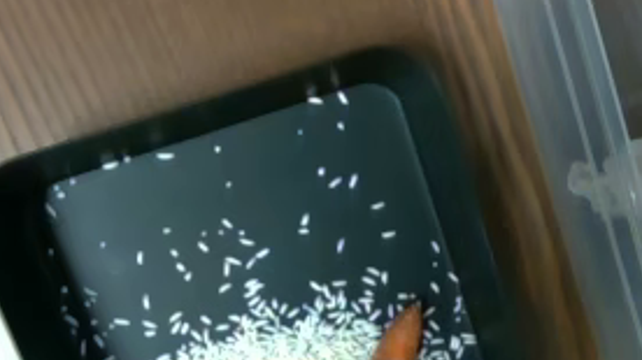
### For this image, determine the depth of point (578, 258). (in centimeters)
34.5 cm

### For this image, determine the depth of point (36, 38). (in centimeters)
33.3 cm

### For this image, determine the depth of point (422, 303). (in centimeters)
34.5 cm

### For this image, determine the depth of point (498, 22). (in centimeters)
35.1 cm

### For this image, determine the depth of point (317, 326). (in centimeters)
34.0 cm

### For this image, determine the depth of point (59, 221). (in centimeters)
33.2 cm

